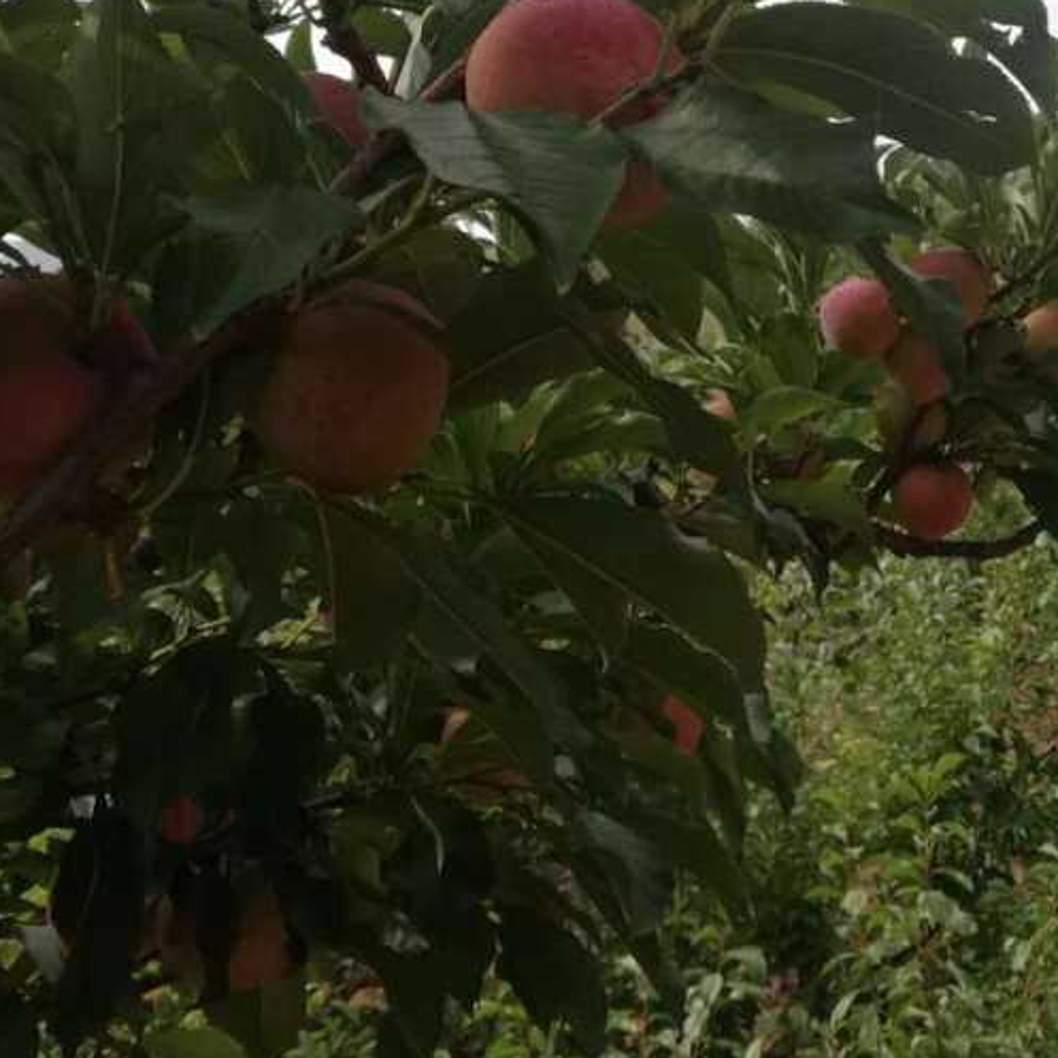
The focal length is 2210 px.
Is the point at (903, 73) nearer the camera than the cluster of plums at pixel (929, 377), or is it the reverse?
point at (903, 73)
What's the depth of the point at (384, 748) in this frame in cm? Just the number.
110
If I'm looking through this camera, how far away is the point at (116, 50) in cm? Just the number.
68
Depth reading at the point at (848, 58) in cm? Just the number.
65
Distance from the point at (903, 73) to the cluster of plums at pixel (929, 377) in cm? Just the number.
54
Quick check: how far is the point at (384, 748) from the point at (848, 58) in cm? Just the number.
58
